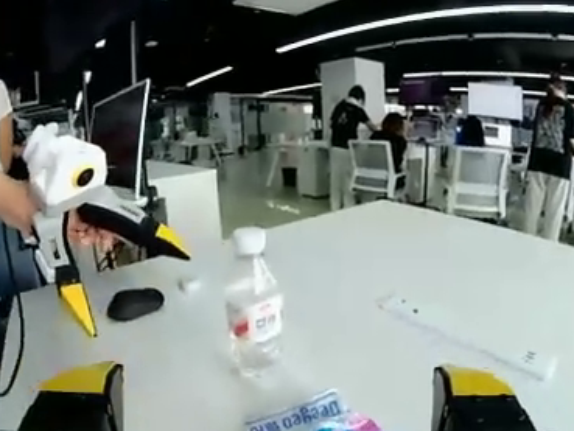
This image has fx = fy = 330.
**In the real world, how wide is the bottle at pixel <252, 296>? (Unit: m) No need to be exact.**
0.06

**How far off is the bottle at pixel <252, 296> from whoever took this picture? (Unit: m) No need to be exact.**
0.31

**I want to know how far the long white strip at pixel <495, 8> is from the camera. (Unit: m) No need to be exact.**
2.45

